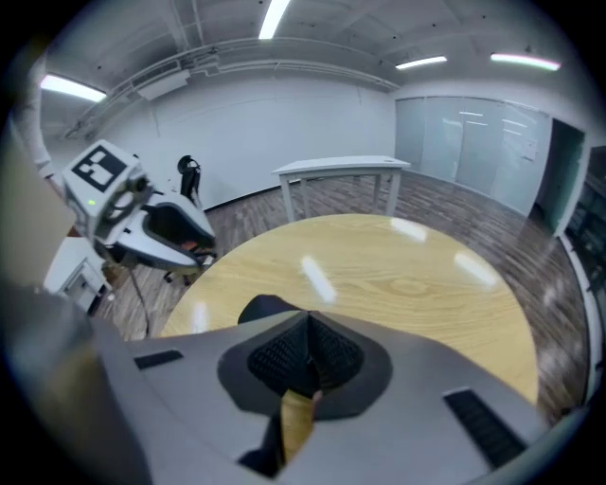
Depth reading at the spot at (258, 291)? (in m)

0.21 m

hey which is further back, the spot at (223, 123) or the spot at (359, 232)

the spot at (223, 123)

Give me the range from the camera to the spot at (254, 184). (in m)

3.16 m

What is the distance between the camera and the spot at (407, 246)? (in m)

0.24 m

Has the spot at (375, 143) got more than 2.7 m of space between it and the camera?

yes

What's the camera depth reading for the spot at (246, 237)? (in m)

1.82 m

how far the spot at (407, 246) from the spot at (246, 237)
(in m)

1.87 m

